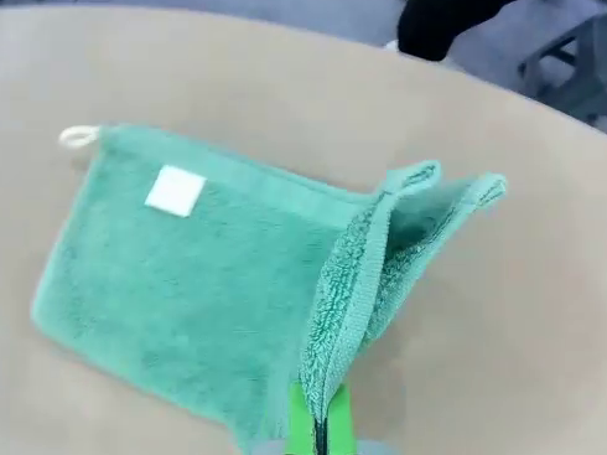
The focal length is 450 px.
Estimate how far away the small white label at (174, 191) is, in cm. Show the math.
True size ≈ 3.2 cm
Edges: (167, 213), (183, 169)
Size in the image = √((183 − 167)² + (213 − 169)²) = 47 px
Distance = focal length × true size ÷ size in the image = 450 × 3.2 ÷ 47 = 30.6 cm
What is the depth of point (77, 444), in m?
0.309
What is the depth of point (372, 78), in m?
0.304
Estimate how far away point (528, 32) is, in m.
1.176
